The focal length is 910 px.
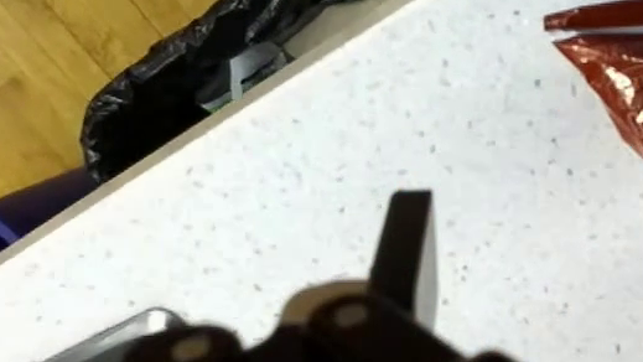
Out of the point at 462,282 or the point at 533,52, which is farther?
the point at 462,282

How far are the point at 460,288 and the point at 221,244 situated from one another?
0.082 metres

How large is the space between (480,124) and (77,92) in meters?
1.138

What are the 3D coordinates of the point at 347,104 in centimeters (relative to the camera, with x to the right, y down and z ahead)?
(0.8, -2.3, 27.6)

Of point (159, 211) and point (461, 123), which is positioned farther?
point (159, 211)

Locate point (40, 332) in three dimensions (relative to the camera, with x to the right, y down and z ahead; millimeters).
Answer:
(-100, 55, 367)

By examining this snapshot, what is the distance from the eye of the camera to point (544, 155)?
26.3cm

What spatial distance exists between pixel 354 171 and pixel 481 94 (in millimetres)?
50

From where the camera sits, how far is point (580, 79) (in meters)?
0.248

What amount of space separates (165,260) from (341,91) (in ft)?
0.314

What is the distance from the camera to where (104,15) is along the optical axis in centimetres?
126.1

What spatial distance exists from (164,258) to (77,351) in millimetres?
60

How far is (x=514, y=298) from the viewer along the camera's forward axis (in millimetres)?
291

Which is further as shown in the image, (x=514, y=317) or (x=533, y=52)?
(x=514, y=317)

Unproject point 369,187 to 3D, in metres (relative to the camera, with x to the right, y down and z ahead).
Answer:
(0.015, 0.002, 0.289)

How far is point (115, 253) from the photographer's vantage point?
1.099 feet

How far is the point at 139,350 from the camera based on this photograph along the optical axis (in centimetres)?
11.7

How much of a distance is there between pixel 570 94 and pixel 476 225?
54mm

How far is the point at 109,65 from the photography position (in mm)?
1293

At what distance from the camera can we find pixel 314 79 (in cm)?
27.6

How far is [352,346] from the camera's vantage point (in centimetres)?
11.2
